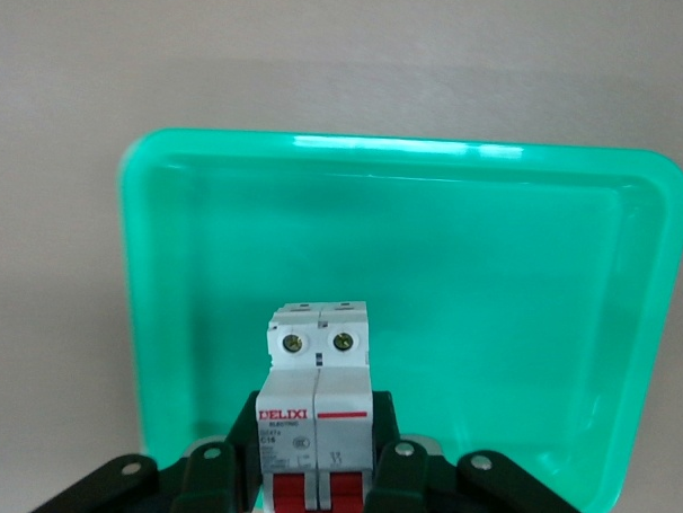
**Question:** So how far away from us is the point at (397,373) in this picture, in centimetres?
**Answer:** 30.9 centimetres

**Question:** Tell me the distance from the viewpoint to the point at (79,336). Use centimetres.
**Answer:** 32.0 centimetres

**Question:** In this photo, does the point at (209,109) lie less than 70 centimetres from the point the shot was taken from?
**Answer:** yes

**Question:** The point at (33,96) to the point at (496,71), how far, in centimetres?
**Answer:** 28.8 centimetres

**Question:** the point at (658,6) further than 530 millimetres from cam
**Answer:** no

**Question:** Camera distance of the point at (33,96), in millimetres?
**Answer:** 276 millimetres

